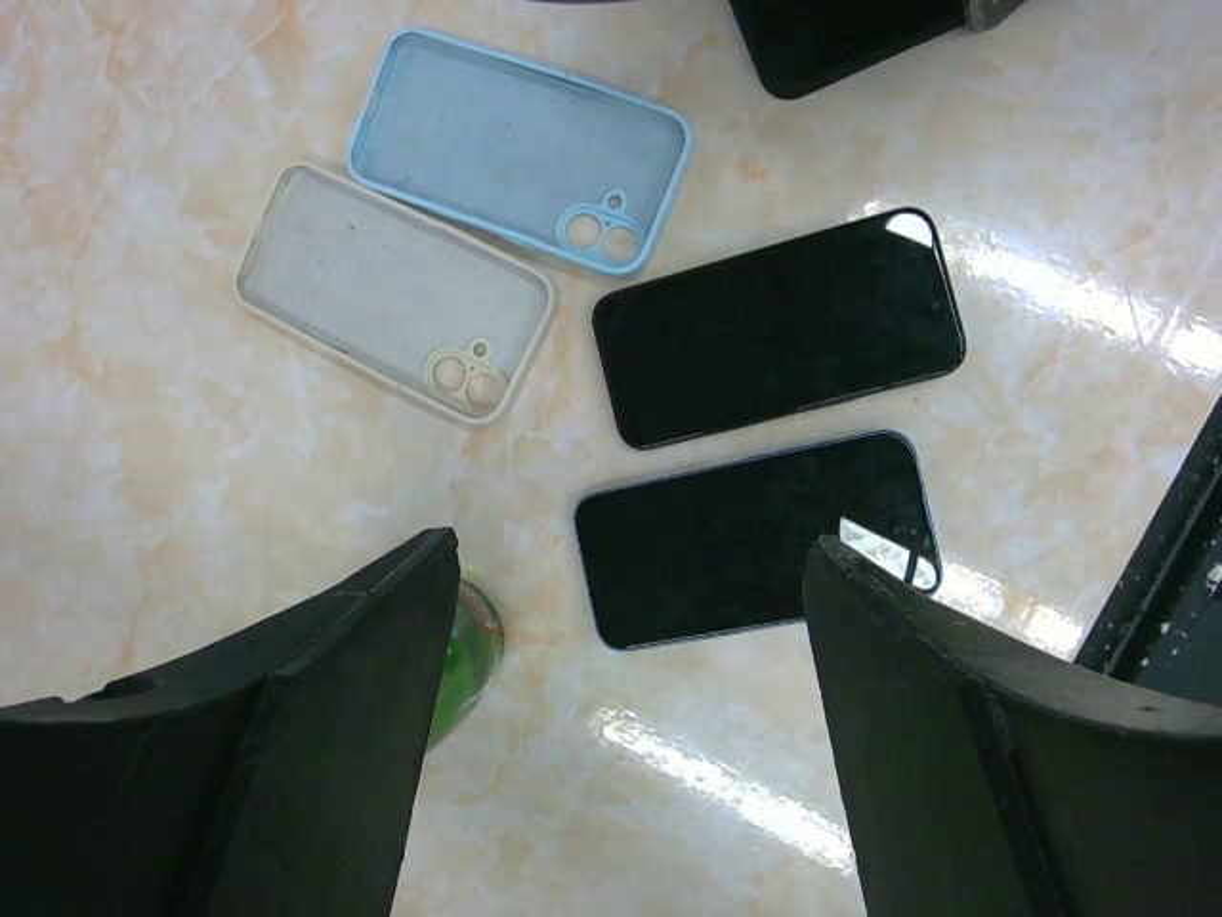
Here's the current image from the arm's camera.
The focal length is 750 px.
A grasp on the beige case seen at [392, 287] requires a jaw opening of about 8 cm.
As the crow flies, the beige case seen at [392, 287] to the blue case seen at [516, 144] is 9 cm.
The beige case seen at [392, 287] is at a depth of 35 cm.
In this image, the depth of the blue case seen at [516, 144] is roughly 34 cm.
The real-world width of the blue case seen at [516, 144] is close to 8 cm.
